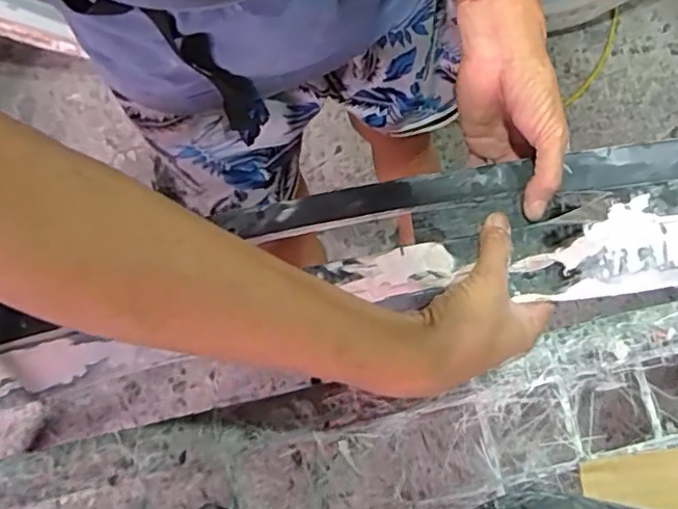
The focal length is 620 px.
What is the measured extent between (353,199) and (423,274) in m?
0.072

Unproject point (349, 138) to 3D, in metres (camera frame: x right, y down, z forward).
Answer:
(0.034, -0.263, 1.386)

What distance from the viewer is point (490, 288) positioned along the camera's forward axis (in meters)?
0.352

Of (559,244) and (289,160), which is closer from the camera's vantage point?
(559,244)

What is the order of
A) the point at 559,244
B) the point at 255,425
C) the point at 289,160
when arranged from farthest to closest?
the point at 289,160 → the point at 255,425 → the point at 559,244

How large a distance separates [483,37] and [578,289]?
174mm

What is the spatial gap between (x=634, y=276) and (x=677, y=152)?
9.7cm

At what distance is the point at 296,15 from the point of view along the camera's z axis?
47.8cm

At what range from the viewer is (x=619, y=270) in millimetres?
375

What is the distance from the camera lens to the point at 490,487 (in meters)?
0.396

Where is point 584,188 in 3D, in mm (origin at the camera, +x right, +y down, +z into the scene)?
(167, -45, 392)

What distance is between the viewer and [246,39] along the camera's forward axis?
0.501 metres

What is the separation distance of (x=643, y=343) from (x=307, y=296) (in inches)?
9.41

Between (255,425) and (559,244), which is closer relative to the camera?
(559,244)

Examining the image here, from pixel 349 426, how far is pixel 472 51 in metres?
0.258

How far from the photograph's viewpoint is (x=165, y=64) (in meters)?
0.542

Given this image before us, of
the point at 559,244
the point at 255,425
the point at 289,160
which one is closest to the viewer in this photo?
the point at 559,244

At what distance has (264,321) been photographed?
297 millimetres

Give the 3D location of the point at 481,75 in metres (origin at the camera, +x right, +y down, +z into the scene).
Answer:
(0.094, -0.118, 0.385)

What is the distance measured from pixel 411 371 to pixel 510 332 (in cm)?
7.4

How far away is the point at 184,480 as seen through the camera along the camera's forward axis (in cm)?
42.9

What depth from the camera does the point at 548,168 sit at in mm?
377
